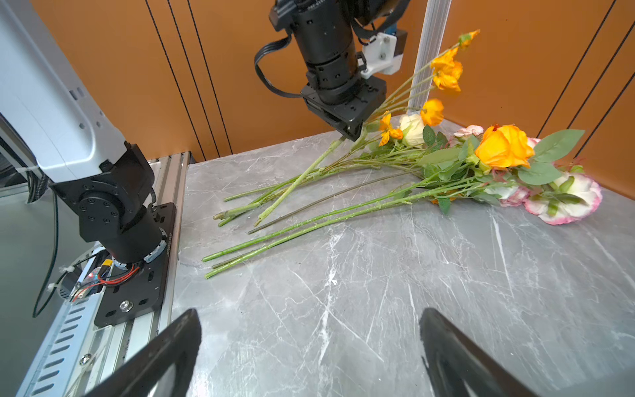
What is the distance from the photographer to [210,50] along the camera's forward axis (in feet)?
1.621

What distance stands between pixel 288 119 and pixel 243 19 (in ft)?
0.771

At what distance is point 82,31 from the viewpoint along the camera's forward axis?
42.0 cm

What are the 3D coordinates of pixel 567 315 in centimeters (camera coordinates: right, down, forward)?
(27.9, 12.5, 24.1)

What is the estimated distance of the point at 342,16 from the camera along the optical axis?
0.205 metres

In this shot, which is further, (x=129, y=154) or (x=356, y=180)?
(x=356, y=180)

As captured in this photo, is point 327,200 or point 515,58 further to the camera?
point 515,58

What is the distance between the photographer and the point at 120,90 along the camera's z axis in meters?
0.484

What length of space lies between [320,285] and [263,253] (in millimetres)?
96

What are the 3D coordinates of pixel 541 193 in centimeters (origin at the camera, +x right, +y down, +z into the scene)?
(35.1, 0.2, 33.6)

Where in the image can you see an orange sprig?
(446, 70)

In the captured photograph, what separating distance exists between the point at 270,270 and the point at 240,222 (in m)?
0.110

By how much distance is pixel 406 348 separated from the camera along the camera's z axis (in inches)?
8.91

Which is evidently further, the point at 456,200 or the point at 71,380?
the point at 456,200

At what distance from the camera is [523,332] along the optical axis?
230 millimetres

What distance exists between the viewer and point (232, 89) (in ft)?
1.798

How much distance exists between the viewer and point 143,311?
26.8cm

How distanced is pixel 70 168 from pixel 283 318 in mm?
267
